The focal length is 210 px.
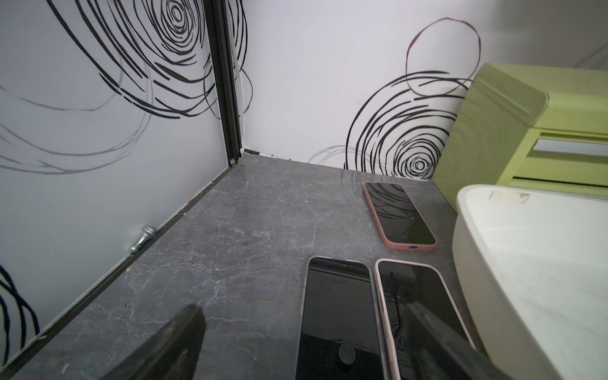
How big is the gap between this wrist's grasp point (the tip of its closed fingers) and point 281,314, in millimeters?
134

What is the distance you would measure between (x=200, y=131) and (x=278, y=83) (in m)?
0.188

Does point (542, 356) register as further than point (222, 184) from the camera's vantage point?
No

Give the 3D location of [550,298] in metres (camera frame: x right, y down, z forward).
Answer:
(0.275, 0.109, 0.234)

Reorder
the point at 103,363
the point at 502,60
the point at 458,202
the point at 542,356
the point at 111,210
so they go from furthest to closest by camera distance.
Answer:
the point at 502,60 → the point at 111,210 → the point at 458,202 → the point at 103,363 → the point at 542,356

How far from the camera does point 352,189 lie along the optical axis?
0.402 m

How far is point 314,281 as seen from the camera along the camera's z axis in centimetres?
23.6

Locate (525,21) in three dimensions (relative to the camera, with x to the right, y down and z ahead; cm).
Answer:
(35.3, -25.3, 33.5)

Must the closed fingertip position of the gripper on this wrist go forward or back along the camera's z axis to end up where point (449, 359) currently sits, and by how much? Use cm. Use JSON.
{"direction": "back", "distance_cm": 2.9}

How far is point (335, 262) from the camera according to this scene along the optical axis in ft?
0.846

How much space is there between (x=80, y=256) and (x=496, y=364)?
433 millimetres

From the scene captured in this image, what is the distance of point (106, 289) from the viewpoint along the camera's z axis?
0.223 metres

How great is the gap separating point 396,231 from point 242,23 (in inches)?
18.27

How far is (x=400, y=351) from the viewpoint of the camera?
0.597ft

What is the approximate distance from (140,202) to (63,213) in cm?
8.6

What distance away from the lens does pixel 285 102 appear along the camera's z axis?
476 mm

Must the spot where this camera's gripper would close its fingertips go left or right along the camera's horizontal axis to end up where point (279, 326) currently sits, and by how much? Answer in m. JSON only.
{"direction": "left", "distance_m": 0.021}

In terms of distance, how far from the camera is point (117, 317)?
202 mm

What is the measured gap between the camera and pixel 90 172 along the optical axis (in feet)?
0.818

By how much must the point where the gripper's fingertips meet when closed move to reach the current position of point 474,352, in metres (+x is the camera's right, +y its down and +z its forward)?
(0.051, -0.006, -0.032)

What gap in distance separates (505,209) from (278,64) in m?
0.449

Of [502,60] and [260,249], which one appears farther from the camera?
[502,60]

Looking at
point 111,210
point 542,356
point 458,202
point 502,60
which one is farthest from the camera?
point 502,60

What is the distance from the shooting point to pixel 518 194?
0.271 m

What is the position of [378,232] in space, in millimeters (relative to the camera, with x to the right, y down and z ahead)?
(113, 56, 312)

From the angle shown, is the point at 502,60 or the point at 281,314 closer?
the point at 281,314

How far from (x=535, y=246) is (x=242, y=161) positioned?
50.1 cm
